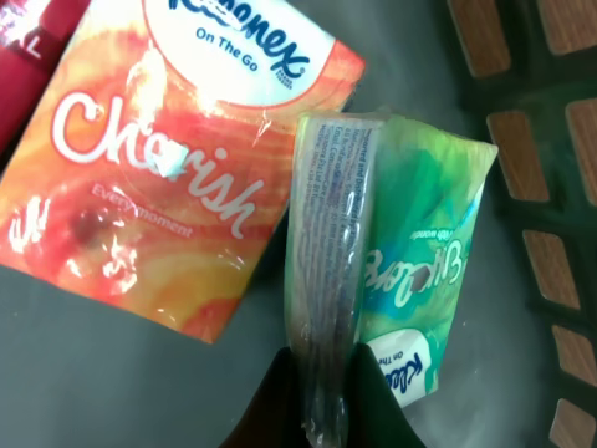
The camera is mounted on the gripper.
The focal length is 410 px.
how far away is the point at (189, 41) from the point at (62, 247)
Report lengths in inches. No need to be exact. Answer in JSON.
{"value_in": 2}
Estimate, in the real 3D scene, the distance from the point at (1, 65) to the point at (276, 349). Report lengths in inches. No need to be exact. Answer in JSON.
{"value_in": 4}
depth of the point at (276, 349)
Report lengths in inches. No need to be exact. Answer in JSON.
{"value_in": 5}
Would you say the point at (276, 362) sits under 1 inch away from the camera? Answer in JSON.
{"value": false}
